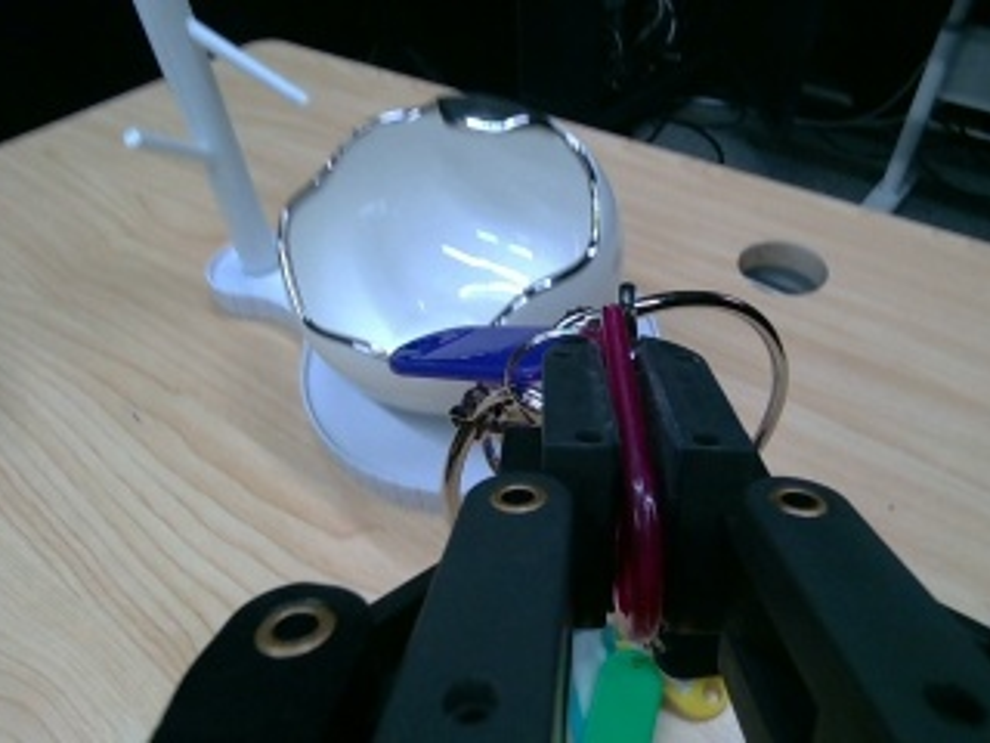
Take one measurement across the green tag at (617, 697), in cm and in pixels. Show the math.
Physical span ≈ 1.9 cm
Edge pixels: (596, 692), (656, 707)
Apparent span = sqrt((656 - 596)^2 + (707 - 692)^2) = 62 px
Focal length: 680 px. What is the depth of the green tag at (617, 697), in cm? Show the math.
Distance from the camera = focal length * physical span / apparent span = 680 * 1.9 / 62 = 20.8 cm
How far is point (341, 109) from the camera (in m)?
0.528
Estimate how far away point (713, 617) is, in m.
0.080
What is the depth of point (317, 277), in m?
0.278
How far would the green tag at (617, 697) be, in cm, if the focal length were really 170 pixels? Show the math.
Distance from the camera = focal length * physical span / apparent span = 170 * 1.9 / 62 = 5.2 cm
